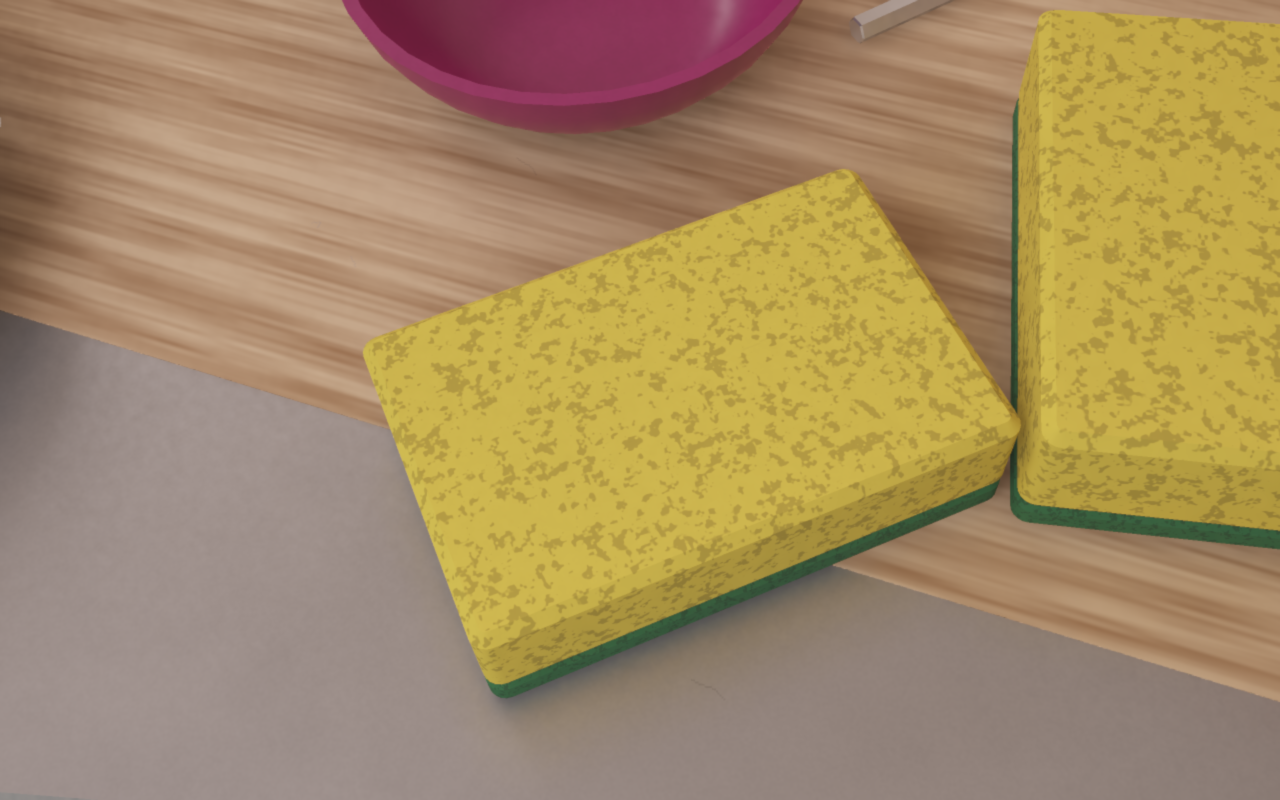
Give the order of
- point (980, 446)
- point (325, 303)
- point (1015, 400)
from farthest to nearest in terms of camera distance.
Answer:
point (325, 303), point (1015, 400), point (980, 446)

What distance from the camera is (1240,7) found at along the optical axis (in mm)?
301

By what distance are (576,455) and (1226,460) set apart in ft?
0.336

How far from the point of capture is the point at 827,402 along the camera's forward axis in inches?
8.81

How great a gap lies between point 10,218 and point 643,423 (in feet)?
0.505

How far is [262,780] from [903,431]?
0.392 ft

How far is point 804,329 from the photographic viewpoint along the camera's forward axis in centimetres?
23.1

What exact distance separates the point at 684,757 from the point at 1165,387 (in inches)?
3.85

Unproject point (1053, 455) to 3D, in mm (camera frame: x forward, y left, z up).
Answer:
(217, -66, -9)

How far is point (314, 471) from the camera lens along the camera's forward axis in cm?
25.2

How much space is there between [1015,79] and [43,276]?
20.9 centimetres

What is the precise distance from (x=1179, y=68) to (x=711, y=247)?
0.095 meters

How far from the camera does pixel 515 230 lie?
0.913 ft

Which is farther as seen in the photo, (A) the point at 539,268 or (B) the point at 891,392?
(A) the point at 539,268

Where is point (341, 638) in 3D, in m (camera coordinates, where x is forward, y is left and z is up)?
(0.234, 0.052, -0.041)

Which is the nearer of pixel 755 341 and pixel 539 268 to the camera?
pixel 755 341

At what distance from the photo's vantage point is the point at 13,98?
0.305 m

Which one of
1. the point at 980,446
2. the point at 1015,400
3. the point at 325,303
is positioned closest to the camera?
the point at 980,446

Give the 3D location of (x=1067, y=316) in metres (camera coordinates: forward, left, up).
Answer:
(0.225, -0.071, 0.014)

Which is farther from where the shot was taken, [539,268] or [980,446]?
[539,268]

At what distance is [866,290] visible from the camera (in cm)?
23.5

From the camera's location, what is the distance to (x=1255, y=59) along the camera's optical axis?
253 mm

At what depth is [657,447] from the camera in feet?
0.725
